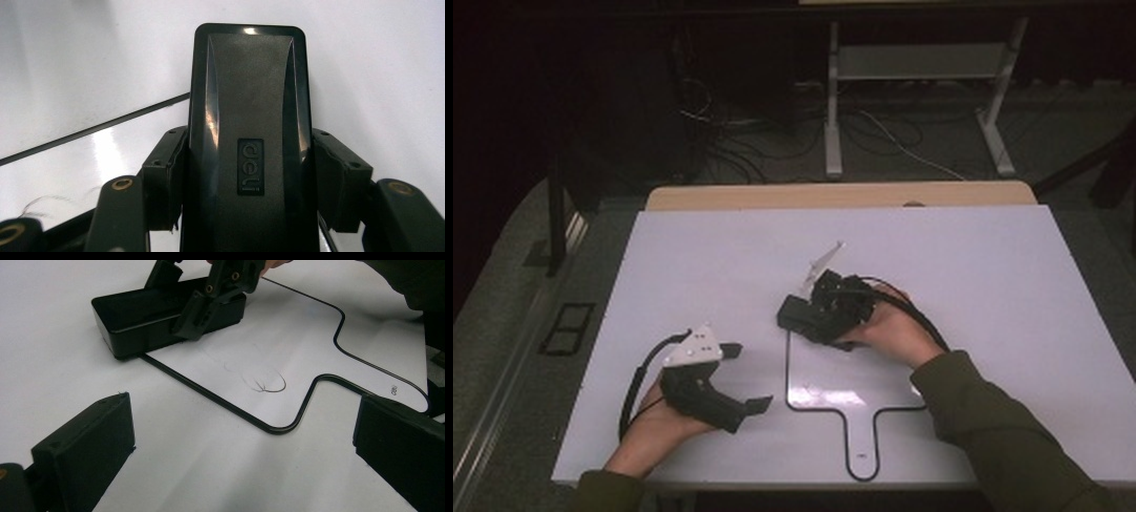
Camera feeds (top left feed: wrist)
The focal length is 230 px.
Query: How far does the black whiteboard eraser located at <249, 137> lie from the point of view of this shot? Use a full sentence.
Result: The black whiteboard eraser located at <249, 137> is at a depth of 8.0 cm.
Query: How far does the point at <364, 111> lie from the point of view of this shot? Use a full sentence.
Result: The point at <364, 111> is at a depth of 12.8 cm.
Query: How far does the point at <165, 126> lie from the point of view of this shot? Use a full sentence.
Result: The point at <165, 126> is at a depth of 12.0 cm.
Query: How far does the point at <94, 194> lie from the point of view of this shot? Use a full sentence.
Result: The point at <94, 194> is at a depth of 11.0 cm.
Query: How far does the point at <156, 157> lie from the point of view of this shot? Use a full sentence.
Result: The point at <156, 157> is at a depth of 6.9 cm.
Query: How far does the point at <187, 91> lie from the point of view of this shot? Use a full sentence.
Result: The point at <187, 91> is at a depth of 12.8 cm.
